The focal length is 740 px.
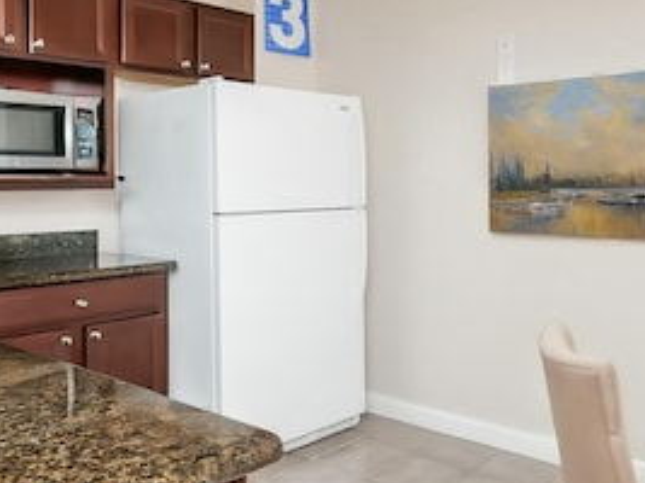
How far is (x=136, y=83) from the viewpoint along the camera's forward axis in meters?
3.87

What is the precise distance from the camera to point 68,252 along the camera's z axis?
3.74 m

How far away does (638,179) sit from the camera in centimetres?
303

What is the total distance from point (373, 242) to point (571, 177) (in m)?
1.23

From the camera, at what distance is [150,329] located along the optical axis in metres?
3.44

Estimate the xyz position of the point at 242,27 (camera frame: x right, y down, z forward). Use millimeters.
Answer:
(-423, -1167, 3982)

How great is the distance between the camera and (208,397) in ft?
11.0

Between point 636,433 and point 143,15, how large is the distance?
297cm

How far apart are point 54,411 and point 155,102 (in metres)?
2.51

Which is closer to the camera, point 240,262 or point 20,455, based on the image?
point 20,455

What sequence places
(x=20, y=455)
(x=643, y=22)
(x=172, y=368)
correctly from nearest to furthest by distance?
(x=20, y=455) → (x=643, y=22) → (x=172, y=368)

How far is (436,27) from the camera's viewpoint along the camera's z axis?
369 cm

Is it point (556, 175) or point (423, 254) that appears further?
point (423, 254)

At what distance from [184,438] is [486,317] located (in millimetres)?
2741

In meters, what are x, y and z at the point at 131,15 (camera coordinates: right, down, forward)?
(-0.90, -1.09, 3.55)

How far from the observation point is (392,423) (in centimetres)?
402

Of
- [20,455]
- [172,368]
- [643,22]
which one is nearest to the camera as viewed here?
[20,455]

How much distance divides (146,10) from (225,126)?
83cm

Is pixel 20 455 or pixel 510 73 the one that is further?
pixel 510 73

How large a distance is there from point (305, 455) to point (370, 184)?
144 centimetres

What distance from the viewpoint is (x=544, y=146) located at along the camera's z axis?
10.8 feet

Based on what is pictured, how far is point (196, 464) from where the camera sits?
3.26 ft

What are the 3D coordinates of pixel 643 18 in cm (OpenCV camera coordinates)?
(136, -95, 297)
